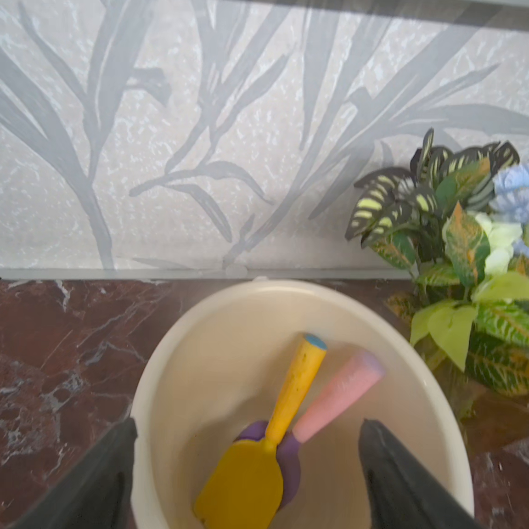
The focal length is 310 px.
Query: You're trying to reach the cream bucket at pixel <154, 370>. Move left or right?
1. right
2. left
Result: 2.
Query: What's the straight-line gap from fingertip to the yellow shovel at pixel <245, 485>?
1. 365 millimeters
2. 238 millimeters
Result: 2.
